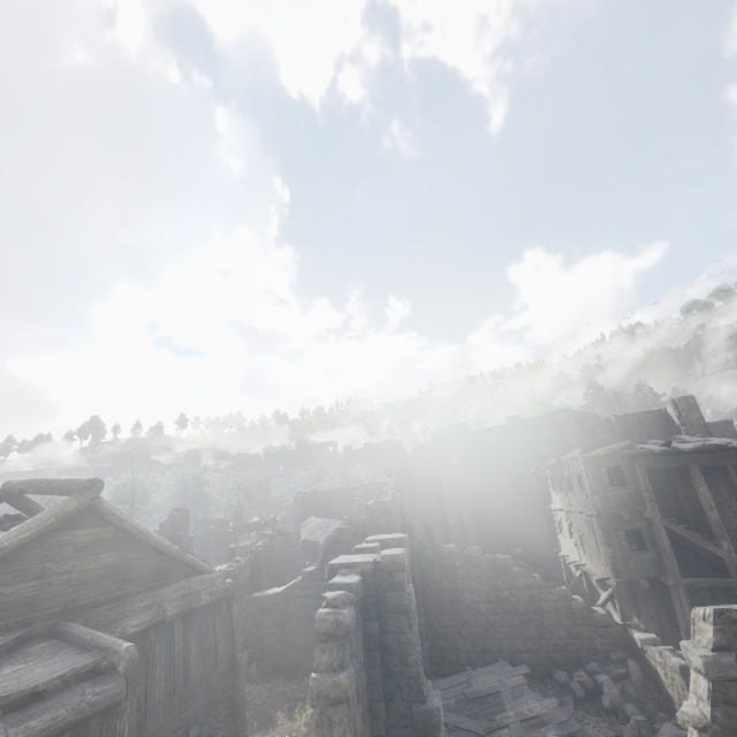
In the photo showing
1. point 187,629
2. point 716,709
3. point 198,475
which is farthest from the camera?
point 198,475

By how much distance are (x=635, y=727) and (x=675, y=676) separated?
2338 mm

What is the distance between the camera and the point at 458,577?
1753 cm

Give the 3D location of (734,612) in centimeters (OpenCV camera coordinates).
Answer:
(806, 537, 812)

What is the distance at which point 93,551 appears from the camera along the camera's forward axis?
8.61 metres

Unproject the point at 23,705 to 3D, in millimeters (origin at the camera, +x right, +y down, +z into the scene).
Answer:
(-6541, 6388, 6988)

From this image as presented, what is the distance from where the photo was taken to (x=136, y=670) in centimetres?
871

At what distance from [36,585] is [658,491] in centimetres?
2457

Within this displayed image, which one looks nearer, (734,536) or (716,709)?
(716,709)

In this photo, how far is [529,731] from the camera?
12.0m

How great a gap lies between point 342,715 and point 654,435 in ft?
138

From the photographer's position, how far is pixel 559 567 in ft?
99.1

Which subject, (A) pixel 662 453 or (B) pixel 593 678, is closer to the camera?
(B) pixel 593 678

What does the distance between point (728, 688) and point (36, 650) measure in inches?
548

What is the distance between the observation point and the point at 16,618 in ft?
23.9

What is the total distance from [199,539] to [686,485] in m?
43.3

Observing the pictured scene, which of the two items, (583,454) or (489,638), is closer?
(489,638)

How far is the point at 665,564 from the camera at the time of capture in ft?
53.1

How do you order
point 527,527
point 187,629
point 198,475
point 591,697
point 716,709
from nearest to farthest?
1. point 716,709
2. point 187,629
3. point 591,697
4. point 527,527
5. point 198,475

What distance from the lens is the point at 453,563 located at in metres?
17.8

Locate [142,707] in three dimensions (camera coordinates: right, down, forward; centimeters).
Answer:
(-531, 796, 865)

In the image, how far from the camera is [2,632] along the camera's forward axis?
7023 millimetres

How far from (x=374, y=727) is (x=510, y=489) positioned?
2768 centimetres
